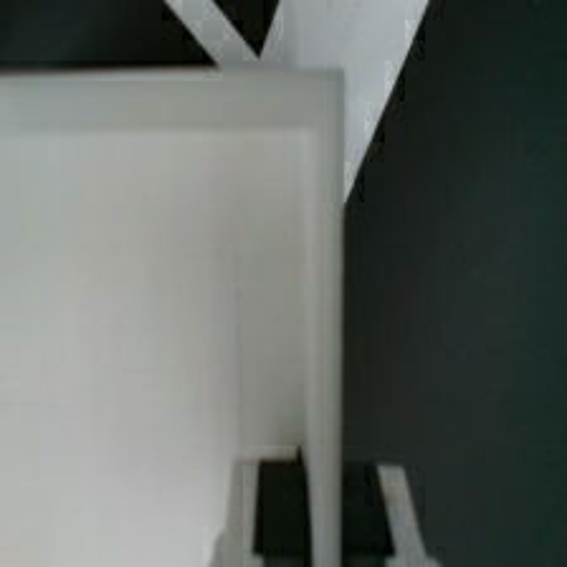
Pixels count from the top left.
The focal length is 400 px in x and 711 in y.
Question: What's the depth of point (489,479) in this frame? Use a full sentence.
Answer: The range from the camera to point (489,479) is 0.199 m.

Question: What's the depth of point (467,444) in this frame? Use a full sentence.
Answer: The range from the camera to point (467,444) is 0.196 m.

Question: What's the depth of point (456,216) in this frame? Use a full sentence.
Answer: The range from the camera to point (456,216) is 0.180 m.

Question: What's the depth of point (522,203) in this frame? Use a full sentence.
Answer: The range from the camera to point (522,203) is 0.180 m.

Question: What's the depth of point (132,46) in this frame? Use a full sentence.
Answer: The range from the camera to point (132,46) is 0.166 m.

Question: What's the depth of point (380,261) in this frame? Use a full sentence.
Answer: The range from the camera to point (380,261) is 0.182 m.

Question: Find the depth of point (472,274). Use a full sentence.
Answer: Point (472,274) has a depth from the camera of 0.184 m.

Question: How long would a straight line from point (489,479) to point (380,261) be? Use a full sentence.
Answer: The estimated distance from point (380,261) to point (489,479) is 0.085 m.

